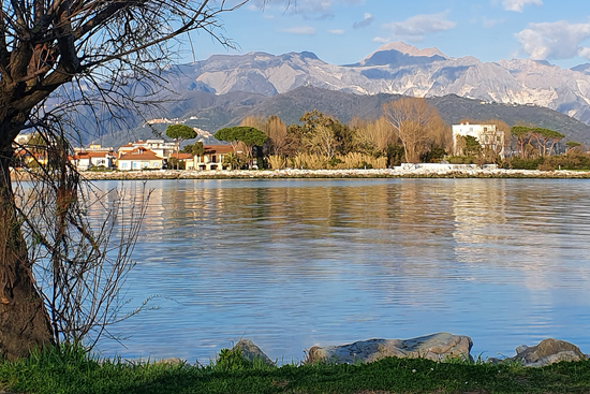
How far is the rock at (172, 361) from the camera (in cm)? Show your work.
Endpoints: (155, 361), (186, 362)
Actual size ~ 34.5 cm
Apparent size = sqrt((186 - 155)**2 + (362 - 361)**2) = 31 px
Focal length ~ 790 px
Depth = focal length * actual size / apparent size = 790 * 34.5 / 31 = 879.2 cm
